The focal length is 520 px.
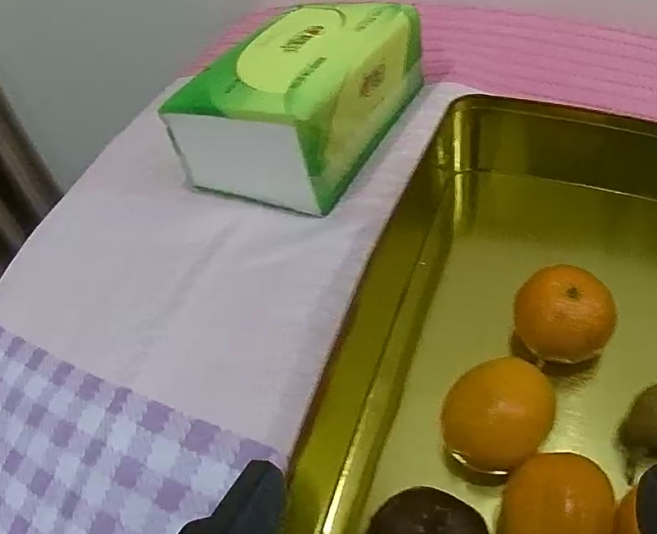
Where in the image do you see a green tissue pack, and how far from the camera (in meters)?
(306, 101), 0.232 meters

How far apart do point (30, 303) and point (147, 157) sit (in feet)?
0.413

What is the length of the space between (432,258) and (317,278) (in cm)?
5.3

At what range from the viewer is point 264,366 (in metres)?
0.212

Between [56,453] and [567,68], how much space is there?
0.385 meters

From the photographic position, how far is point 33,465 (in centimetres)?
21.1

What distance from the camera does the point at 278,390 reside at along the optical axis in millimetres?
203

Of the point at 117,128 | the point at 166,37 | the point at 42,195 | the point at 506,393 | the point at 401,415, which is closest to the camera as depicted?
the point at 506,393

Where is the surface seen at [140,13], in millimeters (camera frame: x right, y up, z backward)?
(-252, 315, -570)

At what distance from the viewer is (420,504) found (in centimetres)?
13.9

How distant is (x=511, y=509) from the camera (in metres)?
0.131

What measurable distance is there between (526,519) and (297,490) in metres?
0.066

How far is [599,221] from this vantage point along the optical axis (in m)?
0.224

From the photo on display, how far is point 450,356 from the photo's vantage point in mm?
197

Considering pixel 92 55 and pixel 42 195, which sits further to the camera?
pixel 42 195

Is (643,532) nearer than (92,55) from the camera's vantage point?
Yes

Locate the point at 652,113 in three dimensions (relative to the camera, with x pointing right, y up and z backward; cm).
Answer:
(19.9, 10.6, -27.6)

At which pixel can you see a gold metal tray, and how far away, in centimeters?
(626,160), 21.7 centimeters

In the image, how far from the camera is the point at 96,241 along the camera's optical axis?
301 mm
